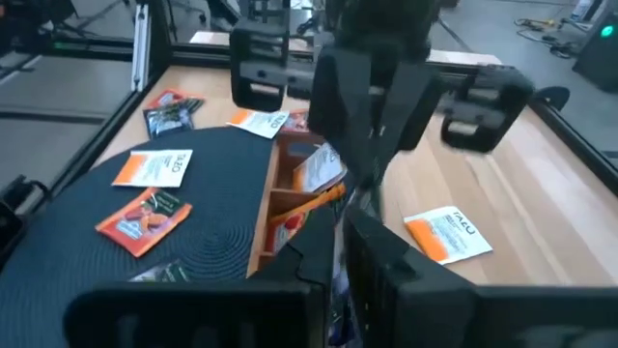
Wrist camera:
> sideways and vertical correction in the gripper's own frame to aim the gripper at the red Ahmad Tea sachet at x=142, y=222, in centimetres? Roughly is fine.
19 centimeters to the left, 11 centimeters down
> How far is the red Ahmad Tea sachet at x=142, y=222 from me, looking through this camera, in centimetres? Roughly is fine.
33 centimeters
